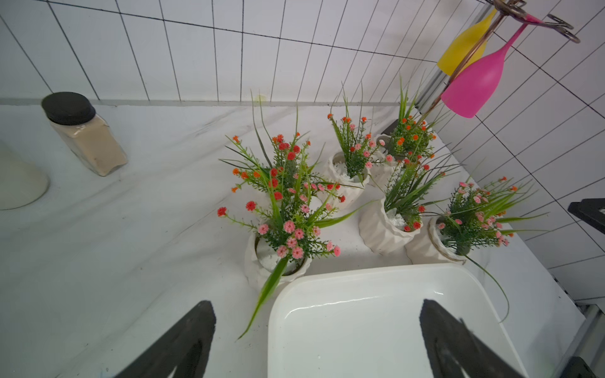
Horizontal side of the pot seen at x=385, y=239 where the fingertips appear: left
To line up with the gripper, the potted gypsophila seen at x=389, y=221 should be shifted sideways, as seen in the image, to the left.
